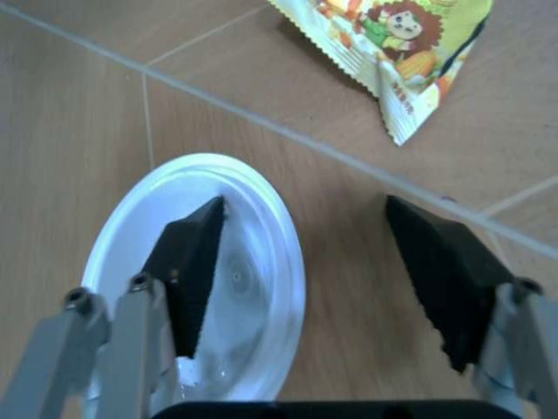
Measure the straight-line distance from the spot at pixel column 99, row 218 to the spot at pixel column 461, row 351.
1. 0.104 metres 2. 0.173 metres
2.

How much deeper does the spot at pixel column 324, row 40 sit in the image than the spot at pixel column 183, row 283?
1. 0.014 metres 2. 0.061 metres 3. 0.023 metres 4. 0.037 metres
2.

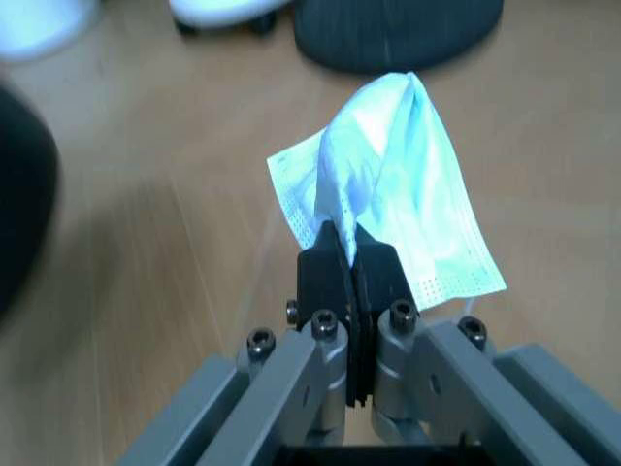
Measure the straight-line distance from the spot at pixel column 515, row 157 to the spot at pixel column 553, row 280.
1. 0.148 metres 2. 0.235 metres
1.

How much deeper does the spot at pixel column 227, row 95 sit in the image than the spot at pixel column 47, row 431?
1. 0.281 metres 2. 0.475 metres 3. 0.098 metres 4. 0.166 metres
1.

